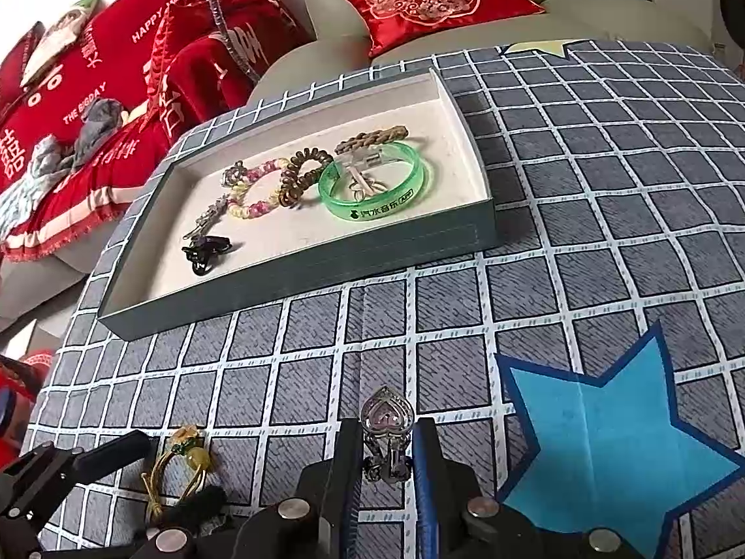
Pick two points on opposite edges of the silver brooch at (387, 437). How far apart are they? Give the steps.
Real size ≈ 3.1 cm
Edge pixels: (387, 386), (387, 482)
Apparent size = 482 - 386 = 96 px
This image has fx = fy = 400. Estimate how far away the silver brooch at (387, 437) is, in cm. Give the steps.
Depth = focal length × real size / apparent size = 400 × 3.1 / 96 = 12.9 cm
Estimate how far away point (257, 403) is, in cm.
21.1
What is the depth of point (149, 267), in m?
0.316
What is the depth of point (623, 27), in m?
0.509
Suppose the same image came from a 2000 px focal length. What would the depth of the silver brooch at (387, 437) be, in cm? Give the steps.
Depth = focal length × real size / apparent size = 2000 × 3.1 / 96 = 64.6 cm
